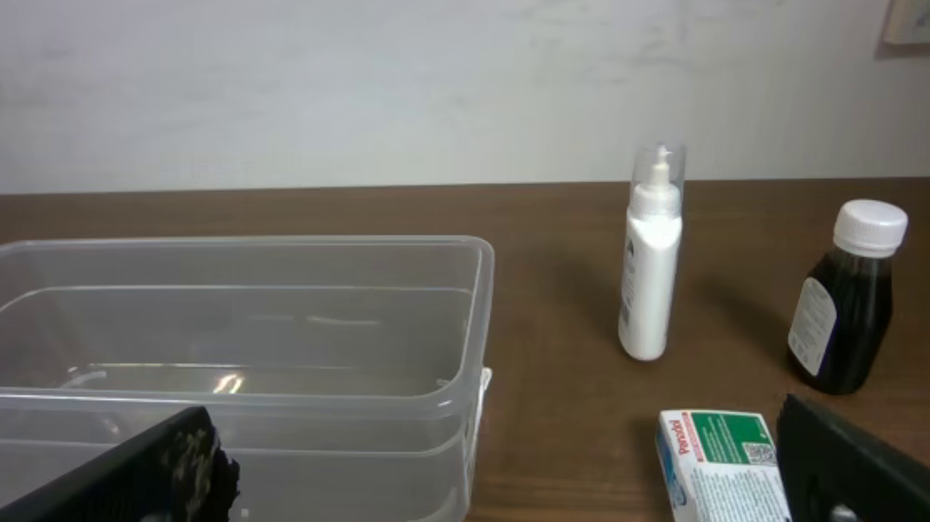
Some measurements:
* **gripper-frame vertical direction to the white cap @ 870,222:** down
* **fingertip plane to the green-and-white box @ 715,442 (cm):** 12.2
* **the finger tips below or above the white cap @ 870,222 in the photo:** below
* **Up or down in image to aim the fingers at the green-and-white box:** down
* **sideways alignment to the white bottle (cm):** 10.2 to the right
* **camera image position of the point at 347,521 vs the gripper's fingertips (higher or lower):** lower
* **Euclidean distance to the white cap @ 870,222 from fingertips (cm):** 27.4
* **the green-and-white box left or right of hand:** right
